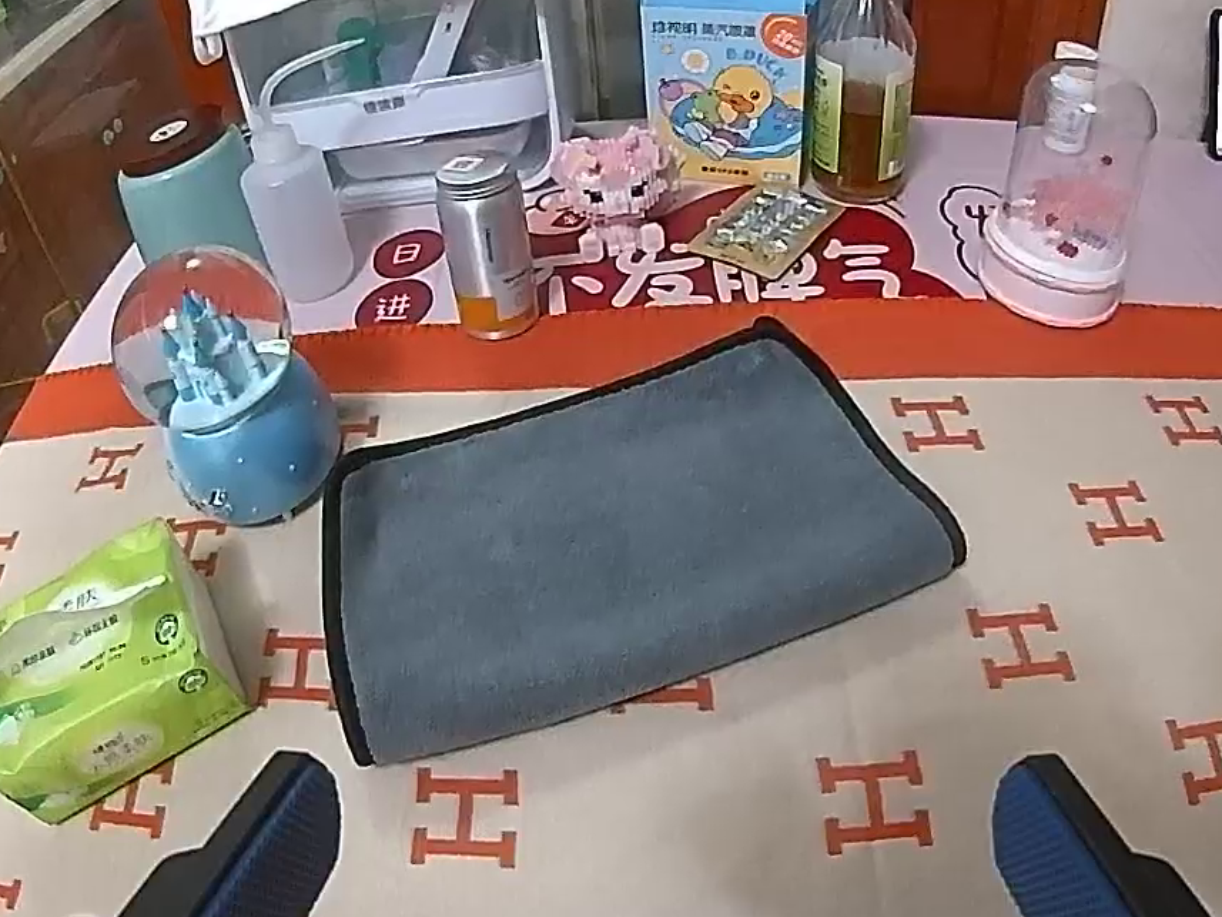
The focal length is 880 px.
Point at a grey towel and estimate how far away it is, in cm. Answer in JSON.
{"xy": [620, 545], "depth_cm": 42.1}
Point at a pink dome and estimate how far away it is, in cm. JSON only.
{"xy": [1070, 203], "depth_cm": 48.3}
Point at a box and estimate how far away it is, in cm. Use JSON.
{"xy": [727, 67], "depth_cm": 57.3}
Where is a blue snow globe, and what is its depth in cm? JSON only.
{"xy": [235, 402], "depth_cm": 40.9}
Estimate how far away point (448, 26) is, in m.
0.537
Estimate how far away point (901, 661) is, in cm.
38.8
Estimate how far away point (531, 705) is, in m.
0.363
